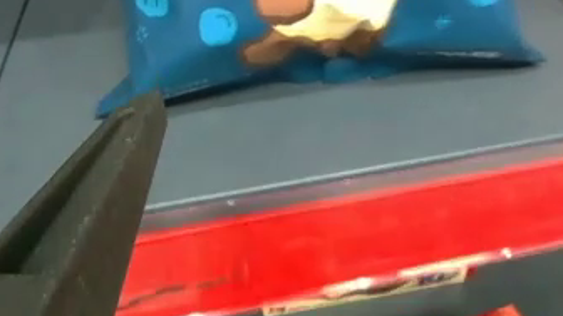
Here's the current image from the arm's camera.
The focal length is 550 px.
The distance from the camera to the surface at column 500, row 137 is 9.0in.
The estimated depth of the surface at column 340, row 107 from the camera is 10.0in.
Straight-line distance, the surface at column 391, row 188 to the surface at column 500, row 137: 2.1in.
The camera sees the surface at column 508, row 32 at a depth of 9.4in.
